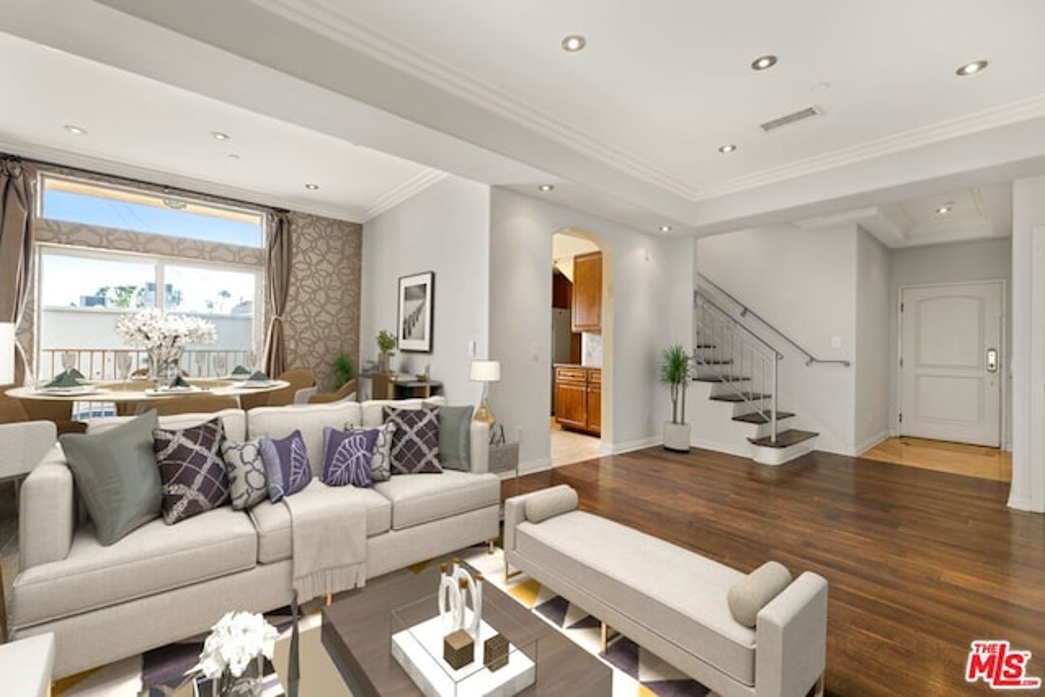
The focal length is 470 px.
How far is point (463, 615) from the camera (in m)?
1.544
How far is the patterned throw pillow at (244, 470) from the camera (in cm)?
251.2
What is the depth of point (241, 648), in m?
1.137
